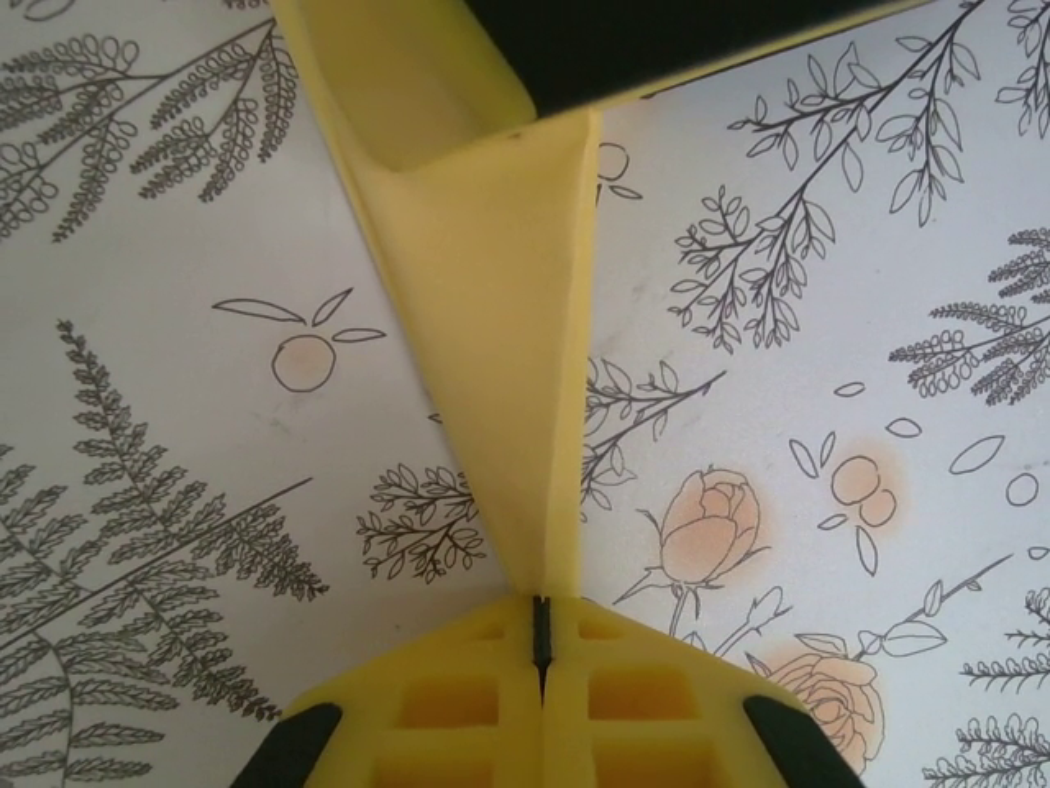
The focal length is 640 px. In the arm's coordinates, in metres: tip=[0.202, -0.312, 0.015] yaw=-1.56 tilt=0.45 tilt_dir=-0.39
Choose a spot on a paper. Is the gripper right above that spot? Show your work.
Paper: at (832, 526)
Going straight down, the gripper lands at: (539, 622)
Gap right in the picture ~ 0.049 m
Gap up in the picture ~ 0.011 m
Picture right, in the arm's axes = (cos(yaw), sin(yaw)) = (cos(-1.56), sin(-1.56)) = (0.011, -1.000)
Picture up, in the arm's axes = (-sin(yaw), cos(yaw)) = (1.000, 0.011)
Move = gap right * picture right + gap up * picture up = 0.049 * (0.011, -1.000) + 0.011 * (1.000, 0.011) = (0.012, -0.049) m
Target = tip + move = (0.202, -0.312) + (0.012, -0.049) = (0.214, -0.361) m
Distance to move = sqrt(0.012**2 + (-0.049)**2) = 0.050 m
Lined up (within 0.02 m)? 0.050 >= 0.02, so no
